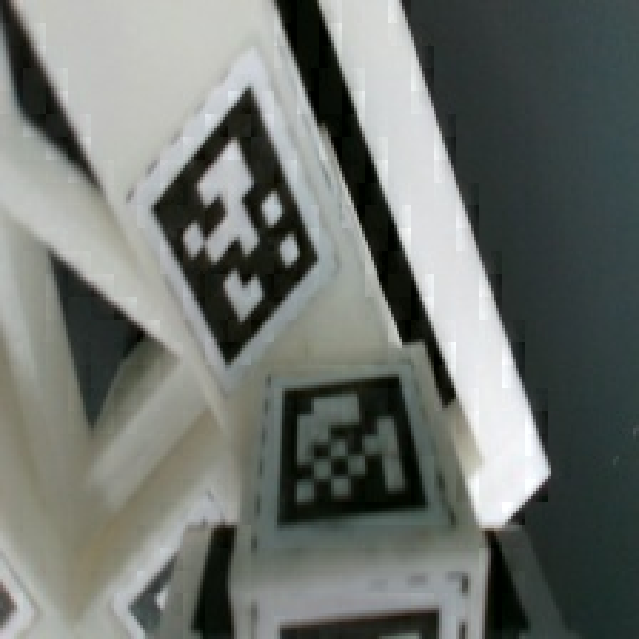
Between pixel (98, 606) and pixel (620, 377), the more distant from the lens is pixel (620, 377).
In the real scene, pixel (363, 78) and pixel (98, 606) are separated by 0.10 m, point to point.
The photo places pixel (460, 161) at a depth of 0.18 m.
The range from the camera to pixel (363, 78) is 0.14 m.
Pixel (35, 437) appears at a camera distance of 0.09 m.
